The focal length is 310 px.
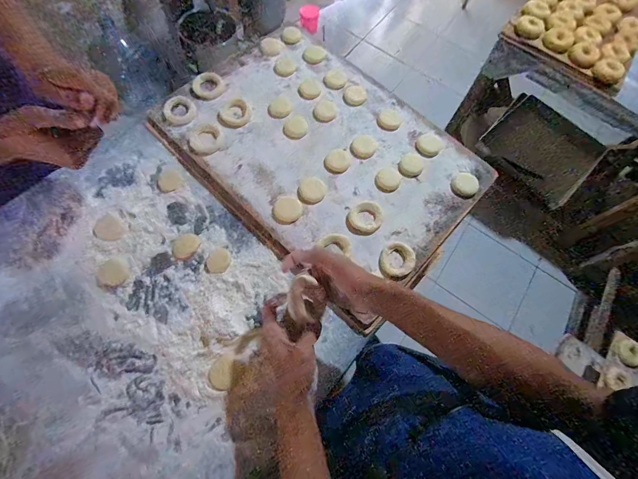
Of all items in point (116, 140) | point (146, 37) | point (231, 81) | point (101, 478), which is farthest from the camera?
point (146, 37)

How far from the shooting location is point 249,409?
46.6cm

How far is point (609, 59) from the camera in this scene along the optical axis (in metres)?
1.025

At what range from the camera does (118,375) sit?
0.471 metres

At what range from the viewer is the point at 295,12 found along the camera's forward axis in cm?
208.1

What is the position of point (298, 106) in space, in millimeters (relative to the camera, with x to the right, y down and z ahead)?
(-43, -281, 654)

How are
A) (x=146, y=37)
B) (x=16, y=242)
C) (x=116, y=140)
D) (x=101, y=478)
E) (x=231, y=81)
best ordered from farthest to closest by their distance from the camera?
(x=146, y=37), (x=231, y=81), (x=116, y=140), (x=16, y=242), (x=101, y=478)

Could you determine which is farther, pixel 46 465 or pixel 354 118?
pixel 354 118

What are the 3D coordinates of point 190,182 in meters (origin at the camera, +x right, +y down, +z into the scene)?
(-0.250, -0.111, 0.602)

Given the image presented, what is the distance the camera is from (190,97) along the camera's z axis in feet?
2.119

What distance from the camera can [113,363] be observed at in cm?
47.4

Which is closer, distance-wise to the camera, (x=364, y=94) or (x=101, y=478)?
(x=101, y=478)

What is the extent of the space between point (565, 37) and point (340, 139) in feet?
3.595

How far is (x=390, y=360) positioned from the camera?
18.98 inches

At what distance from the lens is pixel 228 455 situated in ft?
1.468

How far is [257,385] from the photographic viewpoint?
477mm

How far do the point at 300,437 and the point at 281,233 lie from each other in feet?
1.036

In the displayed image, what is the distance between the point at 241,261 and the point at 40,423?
362 millimetres

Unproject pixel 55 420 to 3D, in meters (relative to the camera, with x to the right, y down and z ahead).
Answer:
(-0.382, 0.262, 0.447)

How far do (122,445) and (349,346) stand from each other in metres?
0.357

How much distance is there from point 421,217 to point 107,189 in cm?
59.0

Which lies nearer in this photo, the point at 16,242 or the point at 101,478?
the point at 101,478

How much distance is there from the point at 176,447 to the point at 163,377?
0.321 ft
